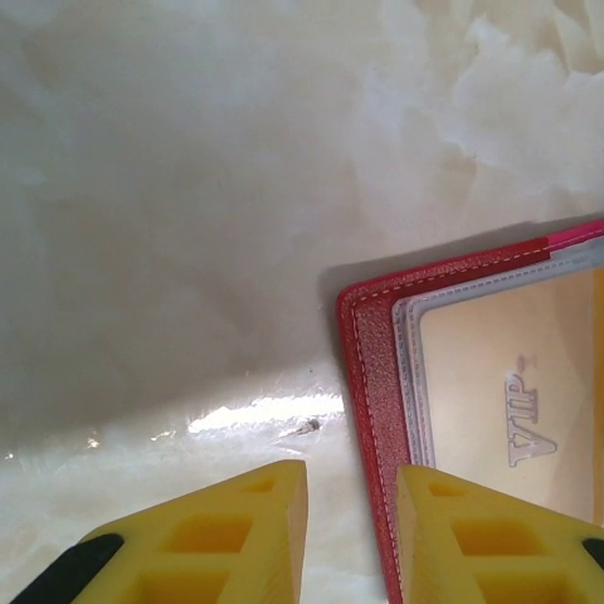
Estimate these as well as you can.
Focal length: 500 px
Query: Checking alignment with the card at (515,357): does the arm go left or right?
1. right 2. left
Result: 1
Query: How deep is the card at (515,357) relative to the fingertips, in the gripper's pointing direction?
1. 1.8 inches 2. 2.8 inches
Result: 1
